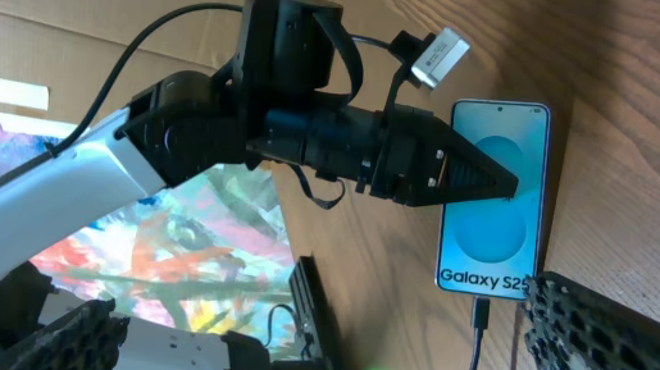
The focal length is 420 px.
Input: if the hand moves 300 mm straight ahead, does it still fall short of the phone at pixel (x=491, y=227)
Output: no
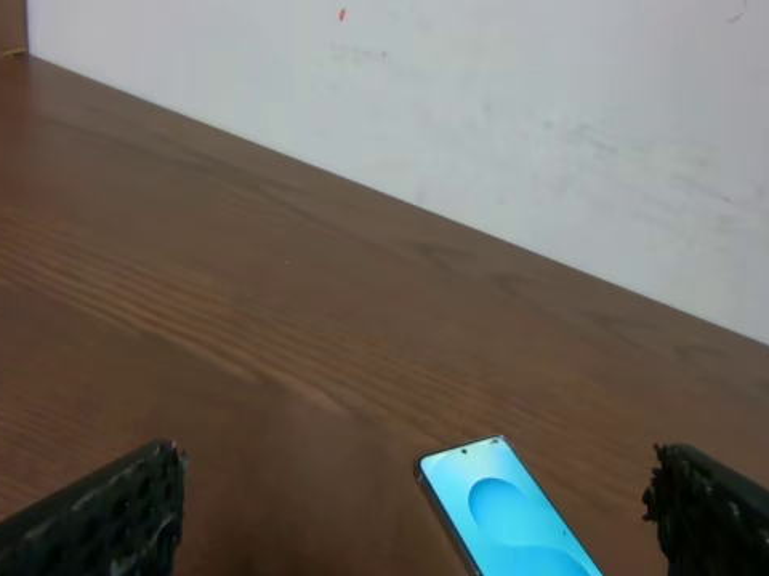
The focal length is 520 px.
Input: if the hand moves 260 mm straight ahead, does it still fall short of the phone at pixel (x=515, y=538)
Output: no
